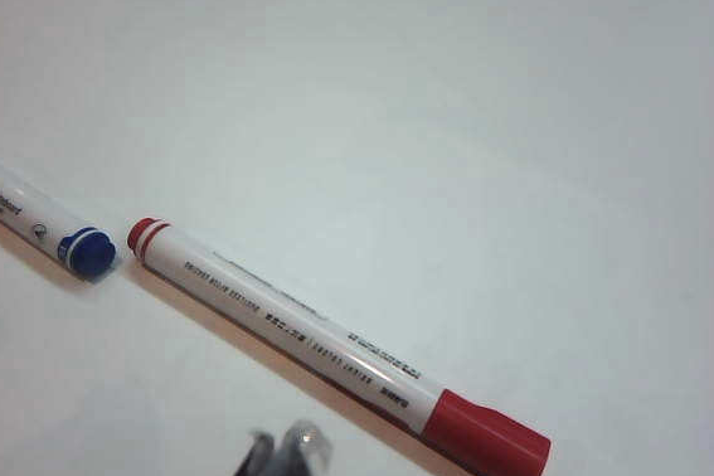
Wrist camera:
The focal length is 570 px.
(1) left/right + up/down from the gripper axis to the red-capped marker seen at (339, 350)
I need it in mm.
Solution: right: 9 millimeters, down: 40 millimeters
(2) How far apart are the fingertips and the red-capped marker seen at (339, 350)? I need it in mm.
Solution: about 74 millimeters
